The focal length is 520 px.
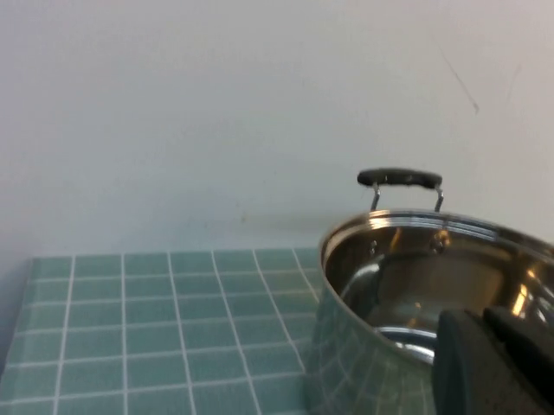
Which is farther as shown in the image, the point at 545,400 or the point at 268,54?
the point at 268,54

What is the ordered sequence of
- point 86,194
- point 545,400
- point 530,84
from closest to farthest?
1. point 545,400
2. point 86,194
3. point 530,84

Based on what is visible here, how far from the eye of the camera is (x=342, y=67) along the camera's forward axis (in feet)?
1.83

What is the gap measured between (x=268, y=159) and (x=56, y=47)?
0.781ft

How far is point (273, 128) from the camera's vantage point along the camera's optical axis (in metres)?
0.57

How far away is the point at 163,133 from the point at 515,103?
420 mm

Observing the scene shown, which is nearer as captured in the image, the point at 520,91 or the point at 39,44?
the point at 39,44

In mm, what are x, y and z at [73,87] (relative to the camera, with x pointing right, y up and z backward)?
(-190, 120, -498)

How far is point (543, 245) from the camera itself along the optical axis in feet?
1.48

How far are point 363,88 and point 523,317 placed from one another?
0.28 metres

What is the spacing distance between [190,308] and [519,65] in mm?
464

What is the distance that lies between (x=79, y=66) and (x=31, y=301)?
0.23 meters

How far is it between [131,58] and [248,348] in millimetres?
295

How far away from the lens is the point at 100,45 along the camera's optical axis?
19.18 inches

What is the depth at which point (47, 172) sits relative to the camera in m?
0.53

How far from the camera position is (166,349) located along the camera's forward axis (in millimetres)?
464

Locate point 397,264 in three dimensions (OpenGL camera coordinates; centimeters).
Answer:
(11.5, -4.7, -48.7)

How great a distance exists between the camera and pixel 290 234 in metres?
0.65

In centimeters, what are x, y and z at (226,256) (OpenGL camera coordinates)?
(-5.7, -5.0, -62.5)

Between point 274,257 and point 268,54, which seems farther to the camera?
point 274,257

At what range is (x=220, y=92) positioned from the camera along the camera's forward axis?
53.6cm

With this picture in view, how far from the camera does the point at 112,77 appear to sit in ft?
1.65

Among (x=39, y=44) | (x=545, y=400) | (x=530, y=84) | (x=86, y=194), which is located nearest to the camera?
(x=545, y=400)
